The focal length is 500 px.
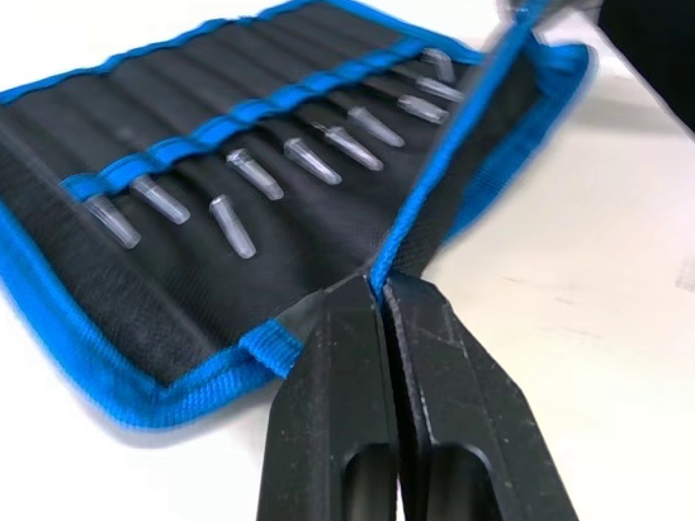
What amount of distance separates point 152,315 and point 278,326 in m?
0.035

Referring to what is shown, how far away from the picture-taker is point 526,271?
0.162 m

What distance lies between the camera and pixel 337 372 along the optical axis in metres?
0.065

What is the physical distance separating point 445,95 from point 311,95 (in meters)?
0.056

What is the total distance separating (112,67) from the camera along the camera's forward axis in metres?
0.213

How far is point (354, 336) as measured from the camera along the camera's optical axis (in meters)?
0.071

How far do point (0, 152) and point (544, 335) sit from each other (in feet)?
0.615

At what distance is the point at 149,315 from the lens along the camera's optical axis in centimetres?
12.8

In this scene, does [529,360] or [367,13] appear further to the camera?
[367,13]

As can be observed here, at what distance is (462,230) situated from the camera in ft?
0.552

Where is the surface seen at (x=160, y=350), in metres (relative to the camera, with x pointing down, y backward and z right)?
(0.022, -0.123, -0.047)

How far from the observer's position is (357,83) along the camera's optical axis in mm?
209

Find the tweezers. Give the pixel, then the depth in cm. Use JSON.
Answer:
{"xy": [311, 160], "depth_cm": 17.4}

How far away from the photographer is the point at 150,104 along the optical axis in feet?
0.637

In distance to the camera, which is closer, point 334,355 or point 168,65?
point 334,355

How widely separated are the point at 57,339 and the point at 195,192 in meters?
0.061

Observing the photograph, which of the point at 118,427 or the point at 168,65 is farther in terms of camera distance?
the point at 168,65

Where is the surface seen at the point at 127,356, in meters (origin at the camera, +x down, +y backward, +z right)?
(0.024, -0.123, -0.055)
